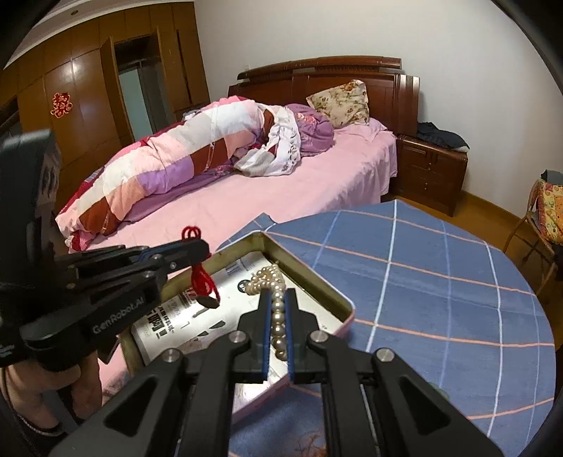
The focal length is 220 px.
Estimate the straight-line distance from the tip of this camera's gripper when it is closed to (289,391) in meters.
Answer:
0.103

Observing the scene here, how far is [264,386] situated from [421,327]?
170 mm

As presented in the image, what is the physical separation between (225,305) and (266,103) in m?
2.136

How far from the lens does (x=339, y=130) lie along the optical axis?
4.176 ft

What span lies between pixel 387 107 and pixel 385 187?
0.671 m

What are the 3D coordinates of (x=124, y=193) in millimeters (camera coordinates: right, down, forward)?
(-562, -176, 653)

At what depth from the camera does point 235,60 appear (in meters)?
1.916

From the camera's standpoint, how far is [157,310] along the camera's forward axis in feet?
0.687

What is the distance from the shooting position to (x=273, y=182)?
2.599 feet

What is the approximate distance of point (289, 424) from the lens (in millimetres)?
133

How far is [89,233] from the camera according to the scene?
644mm

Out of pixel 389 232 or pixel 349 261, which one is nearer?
pixel 349 261

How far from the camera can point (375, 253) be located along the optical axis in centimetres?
25.9

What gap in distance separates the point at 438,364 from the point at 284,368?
0.157m

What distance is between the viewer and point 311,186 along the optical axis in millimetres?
744

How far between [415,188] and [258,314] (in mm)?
1598

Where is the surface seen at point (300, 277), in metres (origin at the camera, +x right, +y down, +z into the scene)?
(0.028, 0.040, 0.229)

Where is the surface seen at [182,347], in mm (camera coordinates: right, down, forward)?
(-95, 111, 190)

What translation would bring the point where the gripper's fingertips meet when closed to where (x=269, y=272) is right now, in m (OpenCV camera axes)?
(-0.005, -0.014, 0.023)

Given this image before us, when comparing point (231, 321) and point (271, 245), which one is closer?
point (231, 321)

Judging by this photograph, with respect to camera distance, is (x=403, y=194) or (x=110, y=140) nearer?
(x=403, y=194)

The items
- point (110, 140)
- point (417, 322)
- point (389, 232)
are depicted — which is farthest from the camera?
point (110, 140)

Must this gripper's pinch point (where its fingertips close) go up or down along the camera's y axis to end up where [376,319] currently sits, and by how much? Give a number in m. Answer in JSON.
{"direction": "down", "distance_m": 0.047}

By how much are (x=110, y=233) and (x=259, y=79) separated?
2047 mm

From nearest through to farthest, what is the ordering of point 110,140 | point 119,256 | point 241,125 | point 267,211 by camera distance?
point 119,256
point 267,211
point 241,125
point 110,140

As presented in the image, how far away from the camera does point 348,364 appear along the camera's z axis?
0.200 ft

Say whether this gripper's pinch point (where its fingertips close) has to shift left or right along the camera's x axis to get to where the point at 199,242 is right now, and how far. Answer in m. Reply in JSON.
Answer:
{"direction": "left", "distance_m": 0.058}
